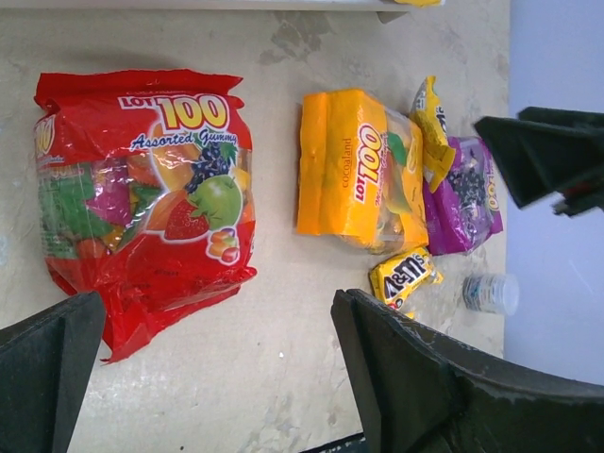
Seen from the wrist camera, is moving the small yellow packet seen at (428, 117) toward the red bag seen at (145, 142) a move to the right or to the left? left
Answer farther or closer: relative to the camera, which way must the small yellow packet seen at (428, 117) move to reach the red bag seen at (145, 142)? closer
